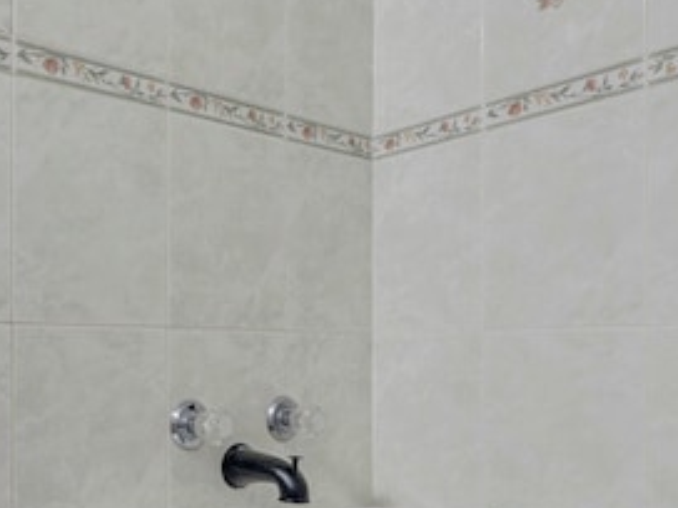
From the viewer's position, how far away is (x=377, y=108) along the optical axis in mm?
1672

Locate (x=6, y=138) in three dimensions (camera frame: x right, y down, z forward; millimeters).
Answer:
(-478, -168, 1075)

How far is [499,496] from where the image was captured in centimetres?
139

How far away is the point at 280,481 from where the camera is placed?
120 centimetres

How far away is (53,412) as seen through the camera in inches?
42.6

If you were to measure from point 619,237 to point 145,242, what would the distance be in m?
0.74

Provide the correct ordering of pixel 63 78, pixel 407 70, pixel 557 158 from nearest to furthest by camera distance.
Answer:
pixel 63 78, pixel 557 158, pixel 407 70

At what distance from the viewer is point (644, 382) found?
4.10 ft

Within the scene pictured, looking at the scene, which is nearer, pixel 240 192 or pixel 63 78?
pixel 63 78

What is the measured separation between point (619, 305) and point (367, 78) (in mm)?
697

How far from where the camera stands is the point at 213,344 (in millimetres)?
1317

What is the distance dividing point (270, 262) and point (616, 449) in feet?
2.13

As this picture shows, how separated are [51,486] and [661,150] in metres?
1.04

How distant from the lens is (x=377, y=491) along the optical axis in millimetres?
1583

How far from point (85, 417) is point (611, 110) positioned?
0.94 m

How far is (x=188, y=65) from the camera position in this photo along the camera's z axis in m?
1.34

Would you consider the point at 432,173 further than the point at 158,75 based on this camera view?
Yes

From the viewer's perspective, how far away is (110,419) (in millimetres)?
1152

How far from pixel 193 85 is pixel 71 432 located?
2.04ft

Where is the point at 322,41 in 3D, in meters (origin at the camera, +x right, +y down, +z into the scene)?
(-0.04, -0.41, 1.59)

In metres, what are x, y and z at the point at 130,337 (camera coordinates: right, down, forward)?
(-0.33, 0.13, 1.19)

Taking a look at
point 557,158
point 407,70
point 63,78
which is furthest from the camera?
point 407,70
